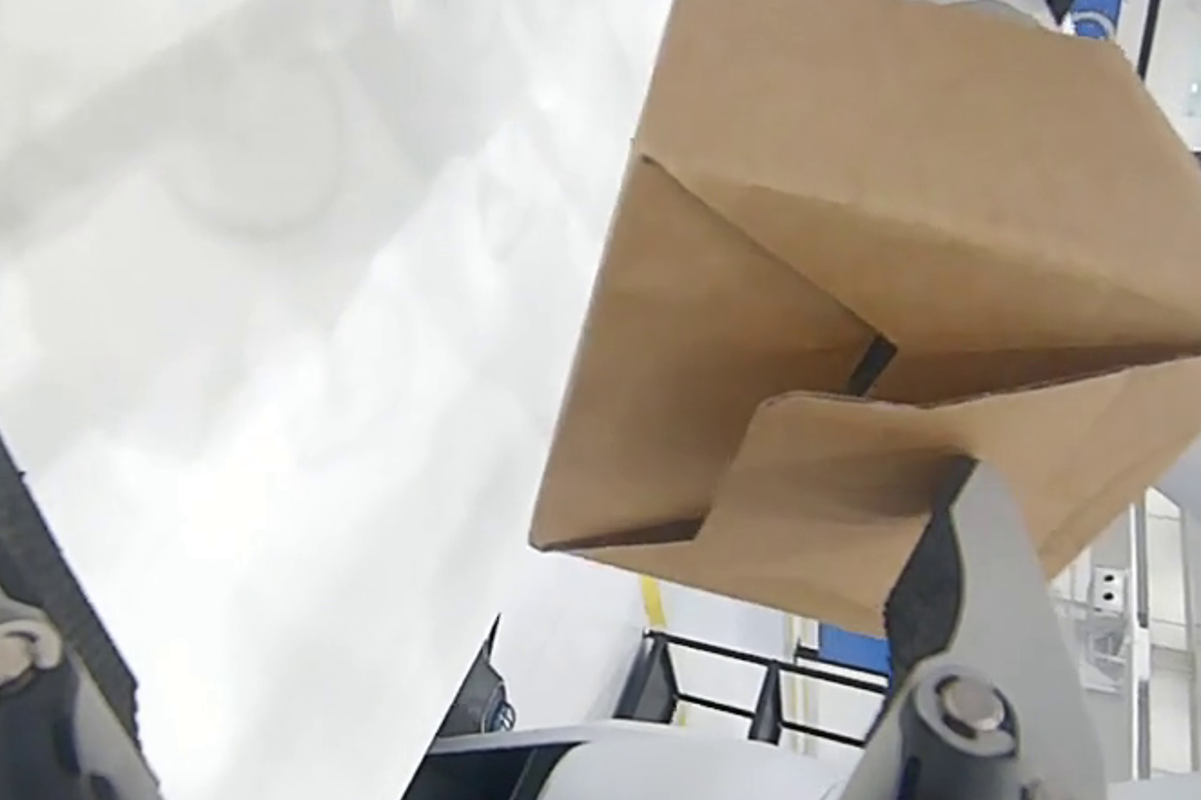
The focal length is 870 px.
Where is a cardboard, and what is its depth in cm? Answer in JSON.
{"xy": [849, 171], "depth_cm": 10.6}
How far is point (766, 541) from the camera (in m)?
0.143
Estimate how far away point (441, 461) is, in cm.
40.0
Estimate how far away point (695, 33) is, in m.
0.130
